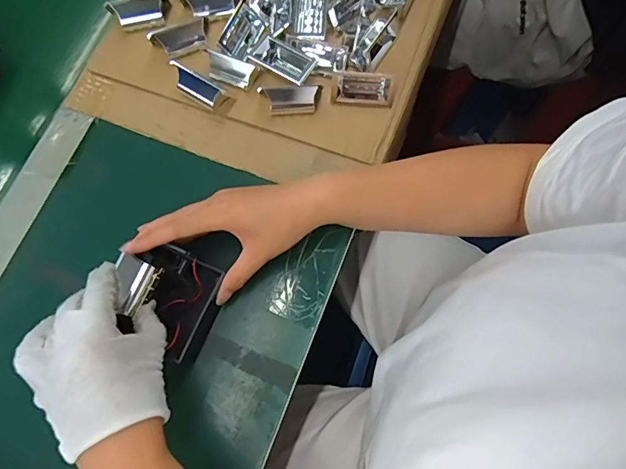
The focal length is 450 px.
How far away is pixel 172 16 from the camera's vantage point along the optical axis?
1.643ft

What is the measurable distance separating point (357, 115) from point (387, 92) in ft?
0.132

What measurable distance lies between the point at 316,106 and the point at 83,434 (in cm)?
35.1

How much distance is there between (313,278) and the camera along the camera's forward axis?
427mm

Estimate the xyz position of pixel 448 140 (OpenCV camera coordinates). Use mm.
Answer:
(359, -250, 1187)

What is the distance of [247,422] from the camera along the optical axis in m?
0.398

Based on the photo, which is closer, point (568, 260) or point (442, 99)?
point (568, 260)

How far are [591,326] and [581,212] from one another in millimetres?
112

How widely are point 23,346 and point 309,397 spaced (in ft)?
1.279

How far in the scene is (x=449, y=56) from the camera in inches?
32.07

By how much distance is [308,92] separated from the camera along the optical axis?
453mm

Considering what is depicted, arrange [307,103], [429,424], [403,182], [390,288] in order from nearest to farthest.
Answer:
[429,424], [403,182], [307,103], [390,288]

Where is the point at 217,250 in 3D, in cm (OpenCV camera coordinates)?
(-9.3, 1.5, 43.6)

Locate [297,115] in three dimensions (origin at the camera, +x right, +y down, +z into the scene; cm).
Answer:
(-1.6, -12.3, 46.3)

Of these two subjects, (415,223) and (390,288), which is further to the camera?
(390,288)

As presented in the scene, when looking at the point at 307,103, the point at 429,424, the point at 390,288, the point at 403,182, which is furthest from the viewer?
the point at 390,288

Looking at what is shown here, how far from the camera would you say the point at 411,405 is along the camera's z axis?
0.994 ft

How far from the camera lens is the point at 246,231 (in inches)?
14.79

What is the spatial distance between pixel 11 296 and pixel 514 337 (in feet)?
1.436

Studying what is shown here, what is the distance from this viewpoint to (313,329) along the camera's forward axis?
0.417 metres

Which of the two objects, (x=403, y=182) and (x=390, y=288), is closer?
(x=403, y=182)

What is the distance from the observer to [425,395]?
298 millimetres

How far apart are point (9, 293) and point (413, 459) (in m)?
0.391
